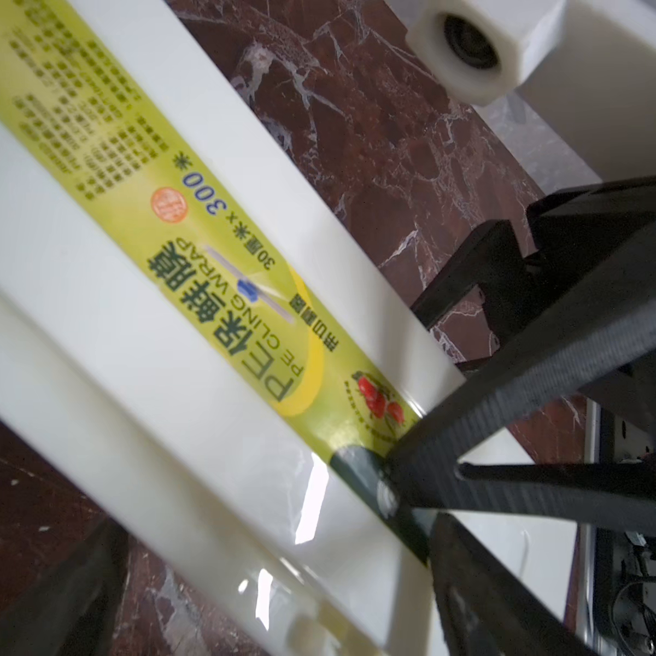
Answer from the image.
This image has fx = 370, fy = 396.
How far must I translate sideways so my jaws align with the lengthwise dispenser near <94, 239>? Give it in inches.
Left 1.4 in.
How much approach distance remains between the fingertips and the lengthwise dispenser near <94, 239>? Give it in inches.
0.4 in.
